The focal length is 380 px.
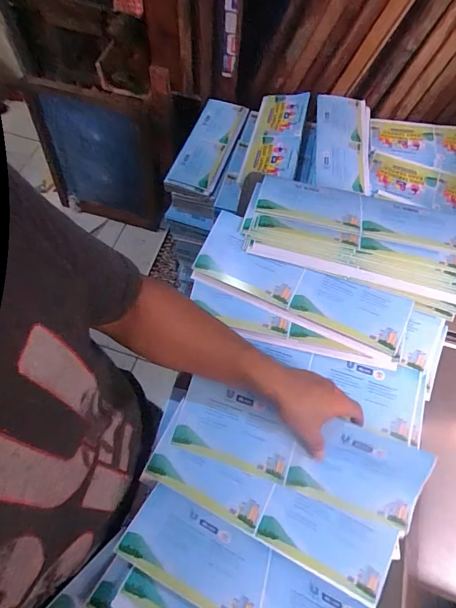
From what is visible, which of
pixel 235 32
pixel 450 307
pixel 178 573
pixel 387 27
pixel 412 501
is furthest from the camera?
pixel 235 32

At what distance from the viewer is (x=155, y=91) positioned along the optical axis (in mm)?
1347

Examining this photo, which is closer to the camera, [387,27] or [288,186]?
[288,186]

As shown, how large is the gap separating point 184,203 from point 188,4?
1.858 feet

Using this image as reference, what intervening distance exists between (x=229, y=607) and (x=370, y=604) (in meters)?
0.18

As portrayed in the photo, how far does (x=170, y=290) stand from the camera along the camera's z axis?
17.06 inches

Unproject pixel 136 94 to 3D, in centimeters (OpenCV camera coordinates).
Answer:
(-31.1, -71.5, 128.3)

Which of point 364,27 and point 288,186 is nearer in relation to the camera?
point 288,186

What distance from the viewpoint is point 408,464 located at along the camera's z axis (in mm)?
445

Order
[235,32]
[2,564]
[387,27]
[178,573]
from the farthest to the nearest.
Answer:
[235,32] → [387,27] → [178,573] → [2,564]

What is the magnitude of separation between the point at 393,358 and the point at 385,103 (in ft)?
2.85

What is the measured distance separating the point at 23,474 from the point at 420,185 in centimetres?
92.0

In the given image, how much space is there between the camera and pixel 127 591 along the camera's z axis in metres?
0.38

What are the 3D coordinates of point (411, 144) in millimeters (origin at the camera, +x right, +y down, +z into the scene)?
(447, -388, 915)

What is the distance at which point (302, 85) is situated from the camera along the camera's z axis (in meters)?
1.10

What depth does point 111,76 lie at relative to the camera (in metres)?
1.25

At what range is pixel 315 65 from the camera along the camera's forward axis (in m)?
1.04

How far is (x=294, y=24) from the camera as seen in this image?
0.96 meters

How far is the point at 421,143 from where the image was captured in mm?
914

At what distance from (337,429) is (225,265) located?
0.27m

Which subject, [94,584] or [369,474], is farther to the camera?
[369,474]

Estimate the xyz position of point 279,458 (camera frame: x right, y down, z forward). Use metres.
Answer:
(0.065, 0.197, 0.478)

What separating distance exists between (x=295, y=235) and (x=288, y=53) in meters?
0.77
